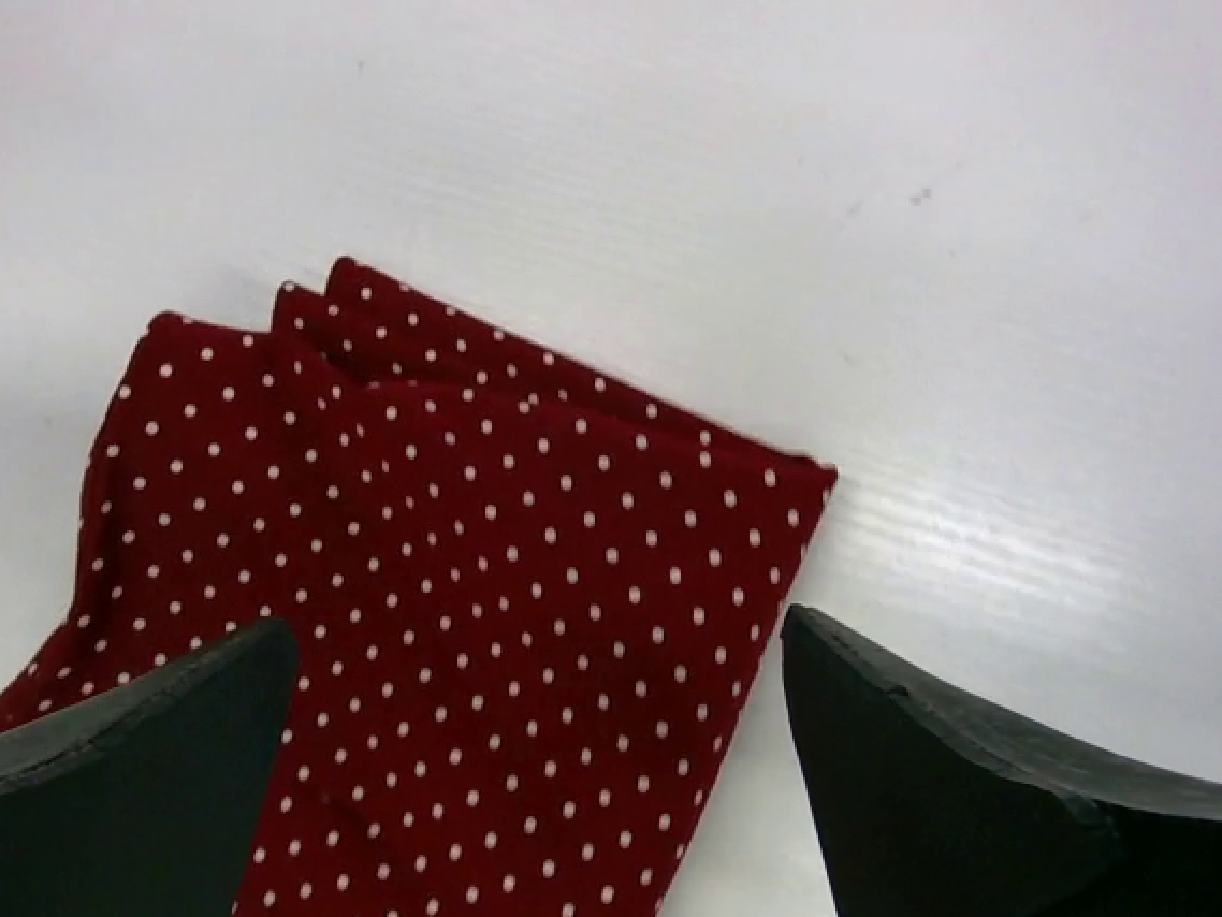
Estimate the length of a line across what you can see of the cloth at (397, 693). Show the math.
Physical size ≈ 20.8 cm
Opposite edges: (77, 558), (696, 821)
Size in pixels = √((696 − 77)² + (821 − 558)²) = 673 px
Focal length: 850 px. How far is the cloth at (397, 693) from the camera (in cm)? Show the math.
Depth = focal length × physical size ÷ size in pixels = 850 × 20.8 ÷ 673 = 26.3 cm
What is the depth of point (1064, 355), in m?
0.24
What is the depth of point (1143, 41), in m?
0.23
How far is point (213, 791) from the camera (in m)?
0.12
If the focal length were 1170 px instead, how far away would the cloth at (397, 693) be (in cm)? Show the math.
Depth = focal length × physical size ÷ size in pixels = 1170 × 20.8 ÷ 673 = 36.2 cm
